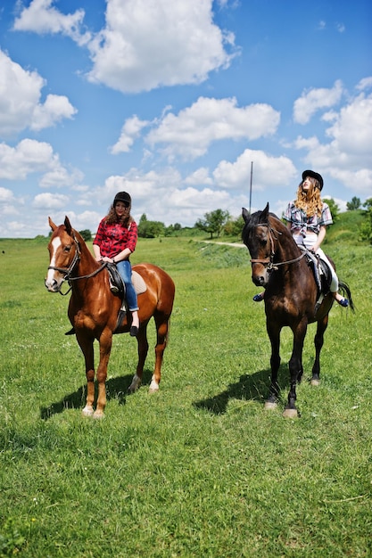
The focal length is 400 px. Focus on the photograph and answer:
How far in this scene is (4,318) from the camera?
16156 mm

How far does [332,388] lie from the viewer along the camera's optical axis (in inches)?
276

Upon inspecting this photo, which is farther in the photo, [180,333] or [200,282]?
[200,282]

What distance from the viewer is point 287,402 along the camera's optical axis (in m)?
6.29

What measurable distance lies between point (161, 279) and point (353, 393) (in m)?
4.15

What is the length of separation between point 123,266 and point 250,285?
13866 mm

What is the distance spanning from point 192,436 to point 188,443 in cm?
14

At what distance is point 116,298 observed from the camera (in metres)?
6.80

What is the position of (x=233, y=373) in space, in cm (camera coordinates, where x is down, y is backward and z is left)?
(194, -809, -97)

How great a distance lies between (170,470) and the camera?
4.61 metres

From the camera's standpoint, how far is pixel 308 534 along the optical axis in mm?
3646

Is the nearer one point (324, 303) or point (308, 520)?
point (308, 520)

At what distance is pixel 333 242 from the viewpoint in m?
52.1

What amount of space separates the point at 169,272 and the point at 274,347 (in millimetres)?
26786

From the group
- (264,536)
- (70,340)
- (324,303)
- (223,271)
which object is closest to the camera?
(264,536)

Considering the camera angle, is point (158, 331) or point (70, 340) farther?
point (70, 340)

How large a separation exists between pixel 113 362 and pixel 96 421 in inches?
138

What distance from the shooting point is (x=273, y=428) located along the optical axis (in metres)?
5.56

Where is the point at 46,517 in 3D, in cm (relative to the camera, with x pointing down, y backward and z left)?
(234, -389, 136)

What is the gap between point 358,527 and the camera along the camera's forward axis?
12.1 feet

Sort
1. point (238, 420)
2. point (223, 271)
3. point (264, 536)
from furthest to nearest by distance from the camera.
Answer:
point (223, 271)
point (238, 420)
point (264, 536)

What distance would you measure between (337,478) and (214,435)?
1623 millimetres

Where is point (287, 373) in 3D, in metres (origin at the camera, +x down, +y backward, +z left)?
(1.93, -8.07, -2.07)
